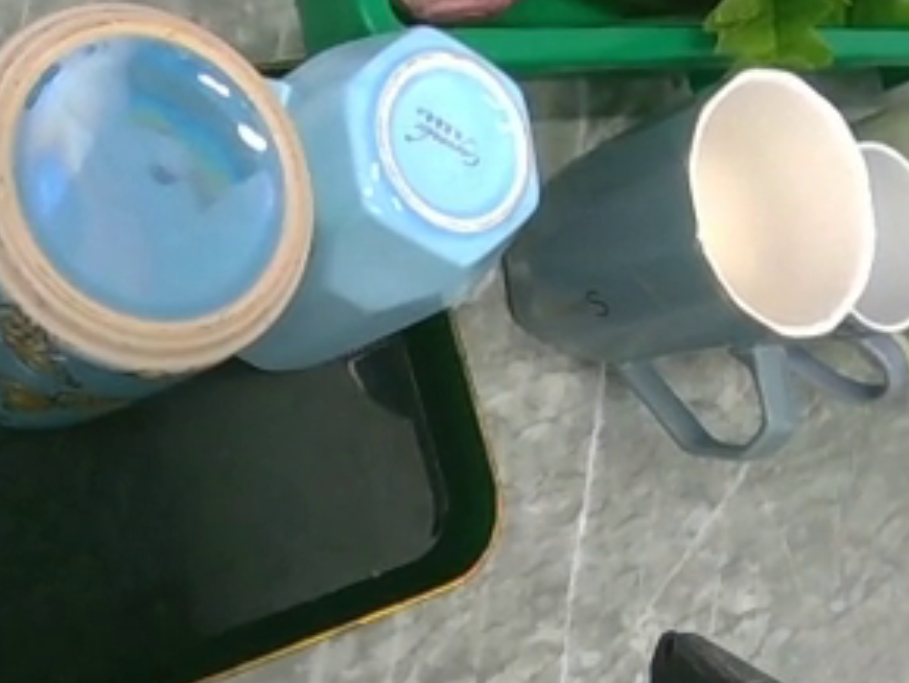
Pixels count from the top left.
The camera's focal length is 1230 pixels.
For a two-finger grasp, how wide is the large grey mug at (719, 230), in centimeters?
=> 9.6 cm.
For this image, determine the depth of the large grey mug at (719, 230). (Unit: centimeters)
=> 39.1 cm.
